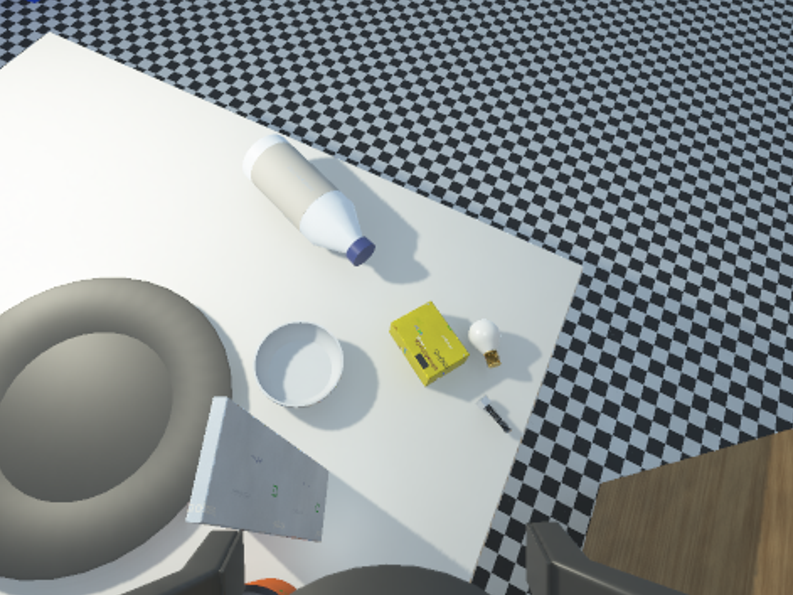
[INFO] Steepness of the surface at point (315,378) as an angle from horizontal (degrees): 0
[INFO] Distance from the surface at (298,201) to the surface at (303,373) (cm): 17.5
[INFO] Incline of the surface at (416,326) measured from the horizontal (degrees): 0
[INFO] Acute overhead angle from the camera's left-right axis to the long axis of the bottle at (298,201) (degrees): 47
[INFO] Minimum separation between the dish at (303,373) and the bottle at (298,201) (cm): 7.4
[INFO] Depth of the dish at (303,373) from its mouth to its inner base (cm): 2.3
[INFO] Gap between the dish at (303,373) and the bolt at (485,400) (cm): 13.2
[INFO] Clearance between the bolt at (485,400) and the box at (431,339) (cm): 3.7
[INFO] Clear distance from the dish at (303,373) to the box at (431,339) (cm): 5.5
